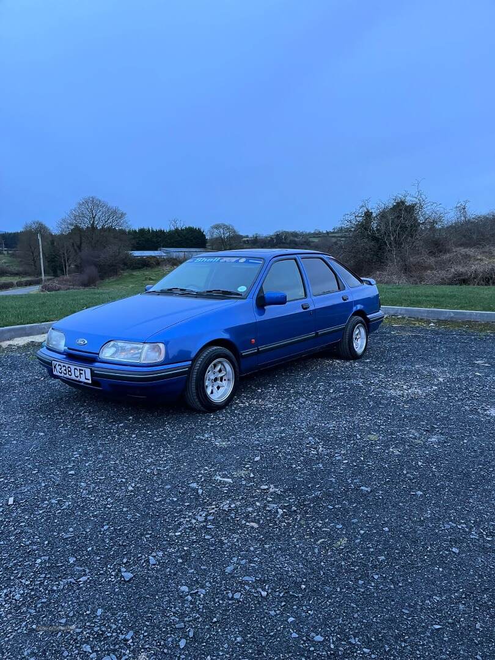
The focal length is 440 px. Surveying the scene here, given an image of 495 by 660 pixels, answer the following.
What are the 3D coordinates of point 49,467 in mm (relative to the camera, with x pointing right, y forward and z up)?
(-1432, 3199, -995)

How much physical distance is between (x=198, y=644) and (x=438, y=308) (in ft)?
30.2

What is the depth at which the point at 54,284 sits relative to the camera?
39.5 meters

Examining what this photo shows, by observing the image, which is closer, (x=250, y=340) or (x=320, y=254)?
(x=250, y=340)

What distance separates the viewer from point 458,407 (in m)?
4.35

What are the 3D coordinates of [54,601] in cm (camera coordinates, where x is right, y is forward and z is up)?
(-88, 201, -123)

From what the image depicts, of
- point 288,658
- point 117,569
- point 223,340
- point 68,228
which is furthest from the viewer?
point 68,228

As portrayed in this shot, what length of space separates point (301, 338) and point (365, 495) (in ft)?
8.61

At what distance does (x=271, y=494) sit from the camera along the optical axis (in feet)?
9.37

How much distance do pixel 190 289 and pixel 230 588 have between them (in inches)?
140

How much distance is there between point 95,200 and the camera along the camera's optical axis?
53156 mm

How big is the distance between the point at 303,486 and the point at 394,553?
75 cm

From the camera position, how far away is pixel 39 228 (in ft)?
196

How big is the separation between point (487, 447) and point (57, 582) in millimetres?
3142

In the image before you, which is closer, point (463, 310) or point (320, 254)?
point (320, 254)

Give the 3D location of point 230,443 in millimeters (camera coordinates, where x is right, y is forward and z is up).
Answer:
(-135, 3570, -919)

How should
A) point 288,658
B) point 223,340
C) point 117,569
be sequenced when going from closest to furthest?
point 288,658 → point 117,569 → point 223,340

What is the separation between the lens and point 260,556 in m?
2.29

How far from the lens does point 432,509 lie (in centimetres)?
268

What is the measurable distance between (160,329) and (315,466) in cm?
176

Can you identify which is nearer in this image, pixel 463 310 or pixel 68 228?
pixel 463 310

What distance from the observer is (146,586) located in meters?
2.09

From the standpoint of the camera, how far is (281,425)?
3957 millimetres
